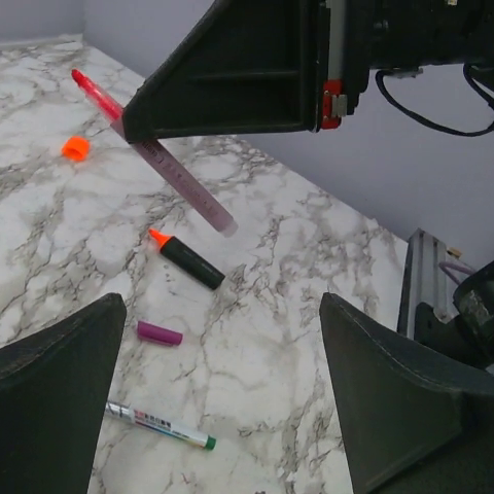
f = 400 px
> Trimming the image upward from its lower edge, which of the magenta cap seen at (148, 331) or the orange cap seen at (75, 149) is the last to be trimmed off? Return JSON.
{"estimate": "the orange cap"}
> Discarding the one that sits higher in the picture, which of the magenta cap seen at (148, 331) or the orange cap seen at (75, 149) is kept? Return JSON.
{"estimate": "the magenta cap"}
> Would telling the robot to swing its gripper leftward in the camera frame send it away from it or toward it, with respect to the magenta cap seen at (148, 331)? Return JSON.
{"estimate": "toward it"}
